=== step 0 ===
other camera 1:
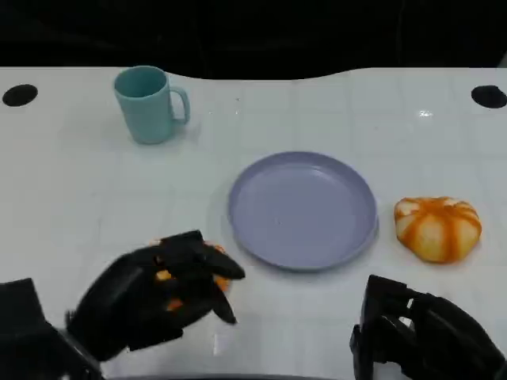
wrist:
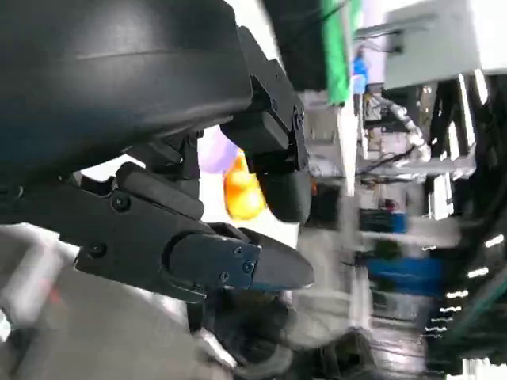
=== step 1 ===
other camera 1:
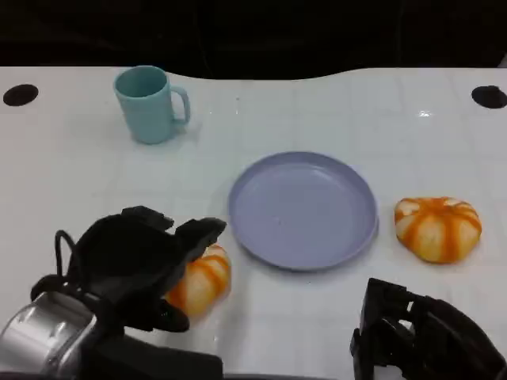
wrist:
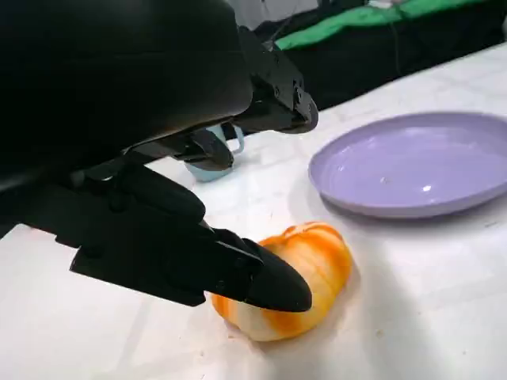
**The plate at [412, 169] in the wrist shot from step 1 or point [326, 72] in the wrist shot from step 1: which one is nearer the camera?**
Between the plate at [412, 169] in the wrist shot from step 1 and point [326, 72] in the wrist shot from step 1, the one closer to the camera is the plate at [412, 169] in the wrist shot from step 1.

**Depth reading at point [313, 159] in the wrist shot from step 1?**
The image puts point [313, 159] in the wrist shot from step 1 at a depth of 36 cm.

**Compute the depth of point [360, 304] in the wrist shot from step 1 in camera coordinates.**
The camera is separated from point [360, 304] in the wrist shot from step 1 by 21 cm.

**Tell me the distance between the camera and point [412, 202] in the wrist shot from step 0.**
The camera sees point [412, 202] in the wrist shot from step 0 at a depth of 468 cm.

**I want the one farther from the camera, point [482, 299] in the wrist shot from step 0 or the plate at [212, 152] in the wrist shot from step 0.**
As for point [482, 299] in the wrist shot from step 0 and the plate at [212, 152] in the wrist shot from step 0, the farther away is point [482, 299] in the wrist shot from step 0.

